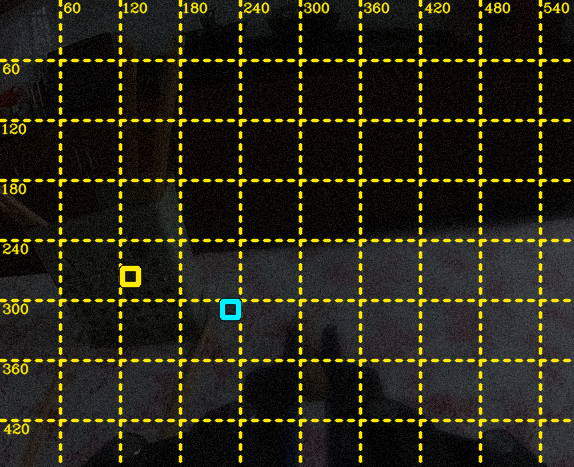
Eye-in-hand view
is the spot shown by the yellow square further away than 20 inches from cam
No.
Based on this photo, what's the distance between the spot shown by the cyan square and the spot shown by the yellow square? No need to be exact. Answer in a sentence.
The actual distance between the spot shown by the cyan square and the spot shown by the yellow square is close to 5 inches.
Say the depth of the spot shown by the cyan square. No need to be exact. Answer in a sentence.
The distance from the camera to the spot shown by the cyan square is 15 inches.
